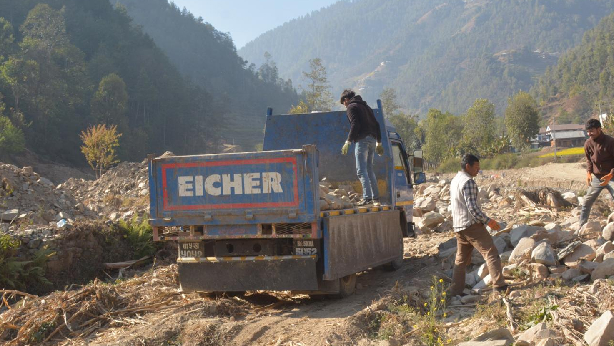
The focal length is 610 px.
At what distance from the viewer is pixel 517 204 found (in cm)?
1555

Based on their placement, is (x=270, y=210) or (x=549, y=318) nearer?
(x=549, y=318)

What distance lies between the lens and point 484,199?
738 inches

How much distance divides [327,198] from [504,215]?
8106 millimetres

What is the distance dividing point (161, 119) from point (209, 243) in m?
60.5

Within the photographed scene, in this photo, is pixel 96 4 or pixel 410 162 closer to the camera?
pixel 410 162

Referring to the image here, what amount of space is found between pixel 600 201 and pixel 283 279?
10.3 meters

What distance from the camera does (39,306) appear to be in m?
6.96

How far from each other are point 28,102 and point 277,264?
53.0m

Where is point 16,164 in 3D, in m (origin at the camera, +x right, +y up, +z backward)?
(-20.63, 0.60, -44.40)

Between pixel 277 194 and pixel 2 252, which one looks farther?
pixel 2 252

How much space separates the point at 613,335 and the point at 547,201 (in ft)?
36.1

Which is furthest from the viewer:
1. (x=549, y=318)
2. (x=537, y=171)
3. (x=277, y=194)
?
(x=537, y=171)

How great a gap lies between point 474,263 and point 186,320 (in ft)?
13.1

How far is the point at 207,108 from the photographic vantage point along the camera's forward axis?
74.8 metres

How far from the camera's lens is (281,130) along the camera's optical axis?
9.14 metres

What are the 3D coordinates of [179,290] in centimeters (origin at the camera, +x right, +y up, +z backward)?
(-163, -151, -791)

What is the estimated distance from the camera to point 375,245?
8.23 meters

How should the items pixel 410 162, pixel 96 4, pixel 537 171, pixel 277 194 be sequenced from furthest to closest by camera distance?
pixel 96 4 → pixel 537 171 → pixel 410 162 → pixel 277 194

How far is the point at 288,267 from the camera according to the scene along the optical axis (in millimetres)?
7059

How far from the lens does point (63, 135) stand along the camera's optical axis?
182 ft

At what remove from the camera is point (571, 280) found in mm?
6890

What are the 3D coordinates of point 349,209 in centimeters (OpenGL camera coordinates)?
(53, -45, -753)
